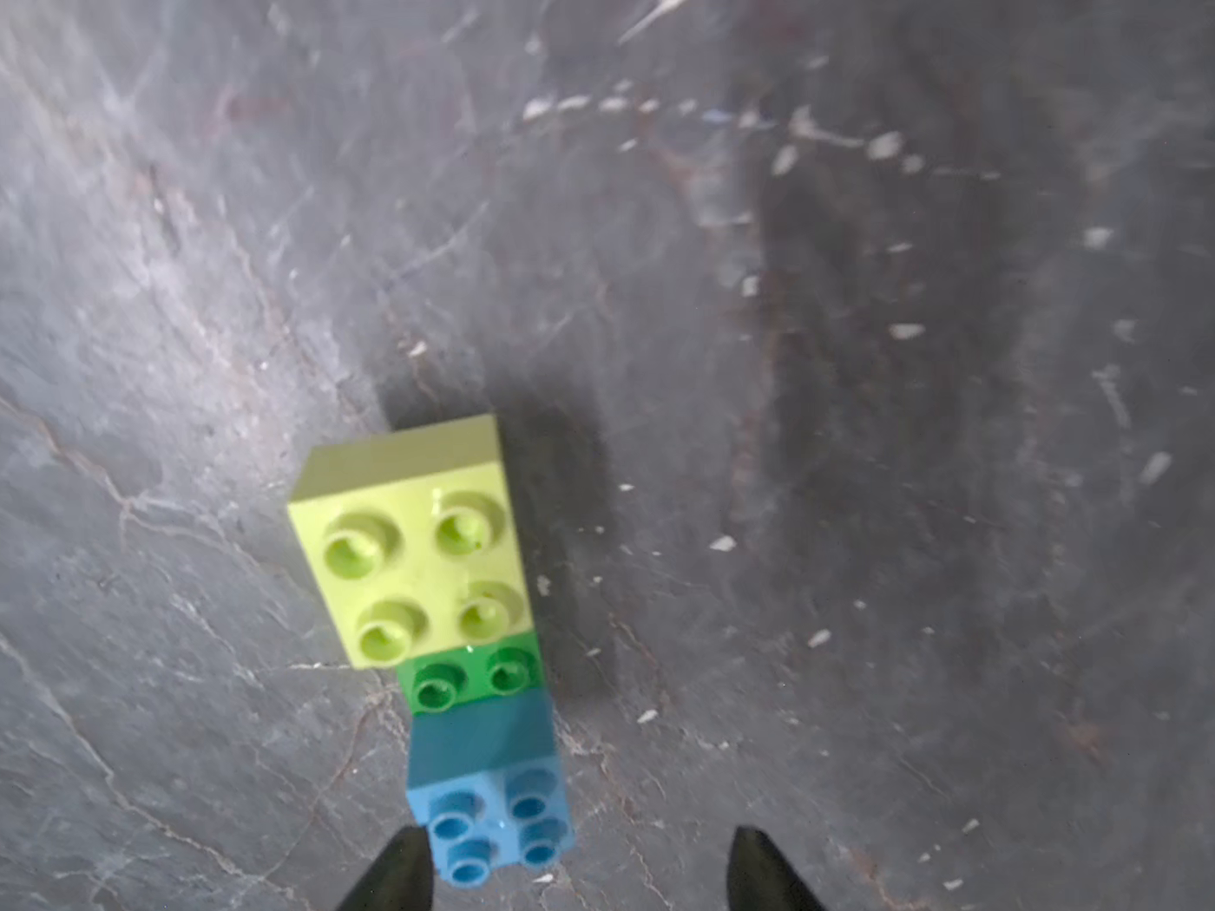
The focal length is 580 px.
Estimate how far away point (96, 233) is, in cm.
9.6
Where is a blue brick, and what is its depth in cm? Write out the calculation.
Position in the image: (484, 771)
Edges: (469, 703), (501, 865)
Span in the image = √((501 - 469)² + (865 - 703)²) = 165 px
True span ≈ 3.6 cm
Distance from the camera = focal length · true span / span in the image = 580 · 3.6 / 165 = 12.7 cm
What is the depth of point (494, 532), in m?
0.091
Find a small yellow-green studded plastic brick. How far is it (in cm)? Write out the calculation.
Position in the image: (397, 507)
Edges: (310, 565), (513, 525)
Span in the image = √((513 - 310)² + (565 - 525)²) = 207 px
True span ≈ 3.0 cm
Distance from the camera = focal length · true span / span in the image = 580 · 3.0 / 207 = 8.4 cm
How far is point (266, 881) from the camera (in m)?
0.183
